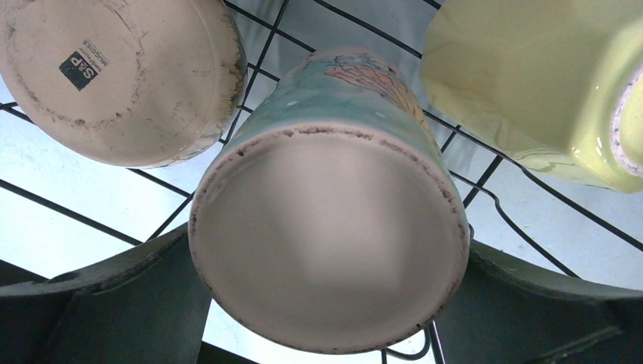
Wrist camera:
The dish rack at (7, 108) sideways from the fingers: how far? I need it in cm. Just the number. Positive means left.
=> 23.9
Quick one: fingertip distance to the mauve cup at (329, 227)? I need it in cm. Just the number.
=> 6.4
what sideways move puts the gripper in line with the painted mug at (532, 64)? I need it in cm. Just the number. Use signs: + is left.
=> -7.0
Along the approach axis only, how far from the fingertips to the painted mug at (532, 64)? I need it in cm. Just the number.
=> 1.5
